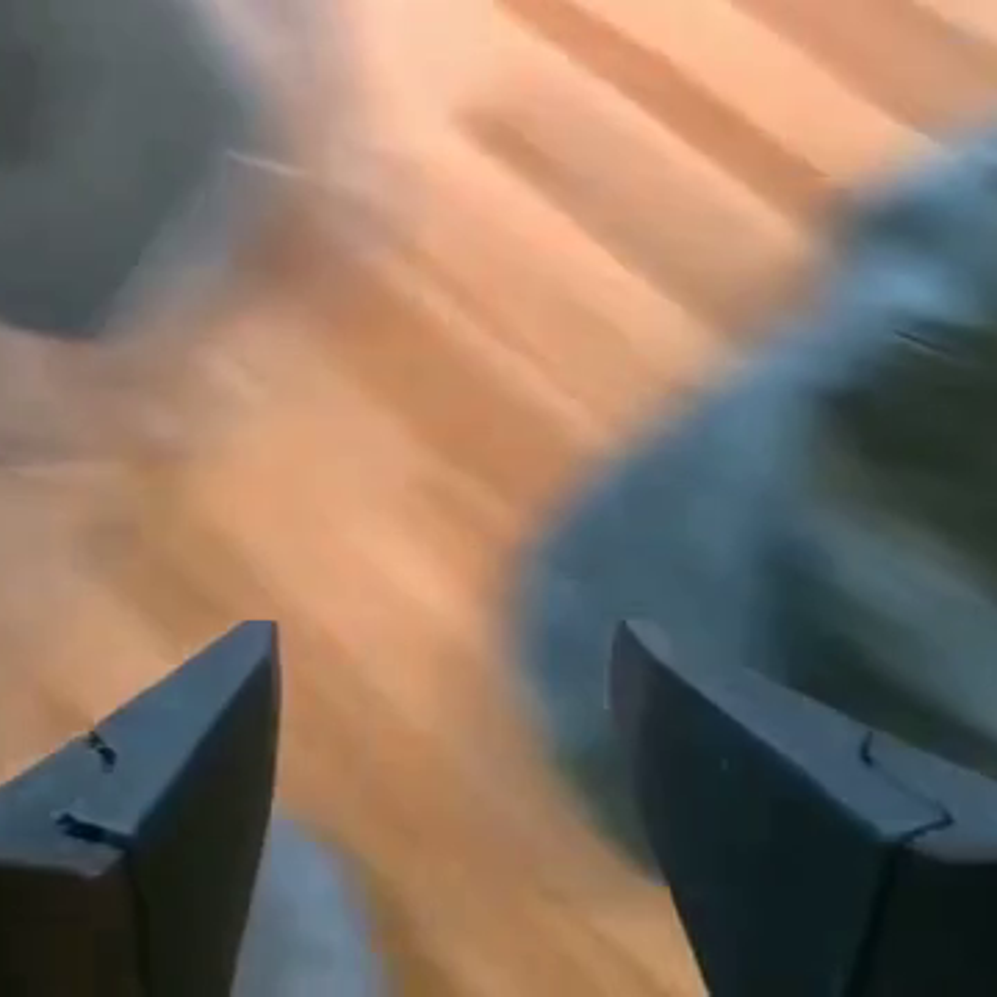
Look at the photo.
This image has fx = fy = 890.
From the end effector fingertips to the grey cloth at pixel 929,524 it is 18.9 cm.
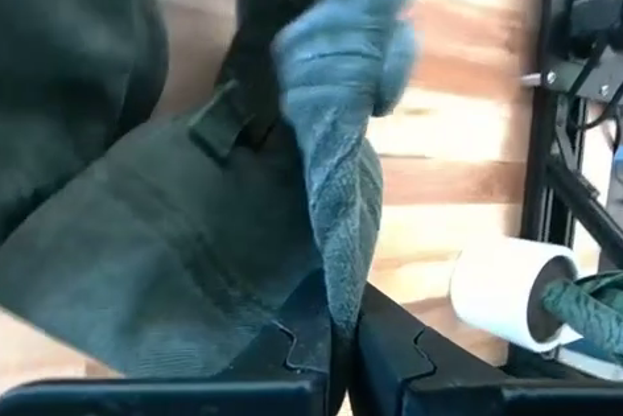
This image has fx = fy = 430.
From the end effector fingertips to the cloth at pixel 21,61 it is 19.0 cm.
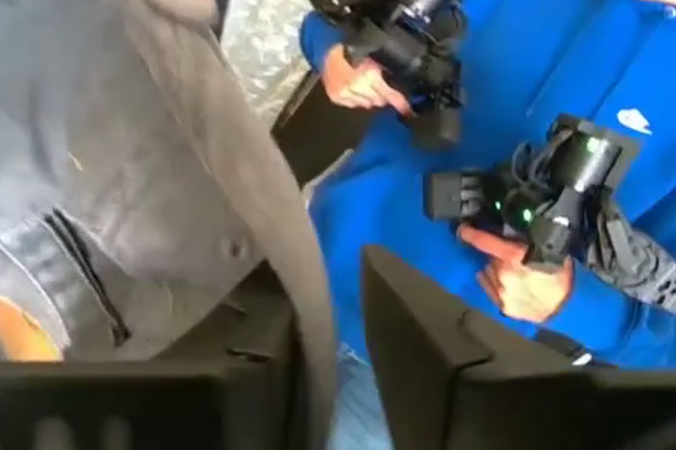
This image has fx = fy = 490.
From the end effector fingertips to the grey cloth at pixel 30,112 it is 10.4 cm.
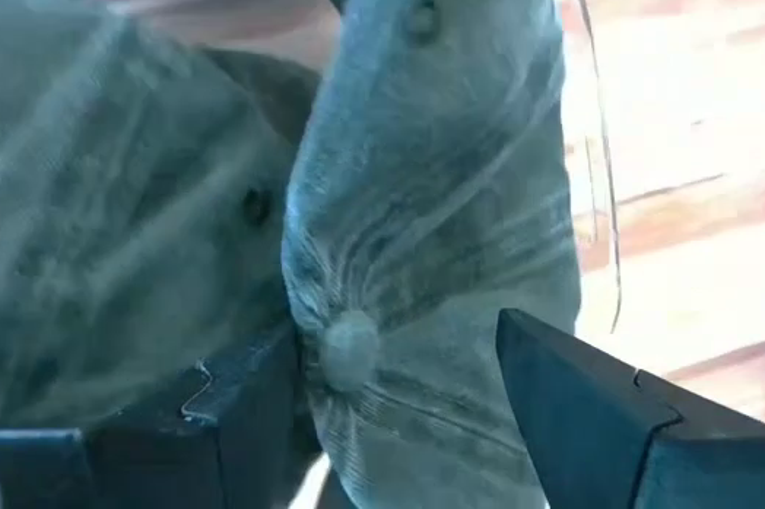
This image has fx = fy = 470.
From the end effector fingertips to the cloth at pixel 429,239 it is 2.2 cm.
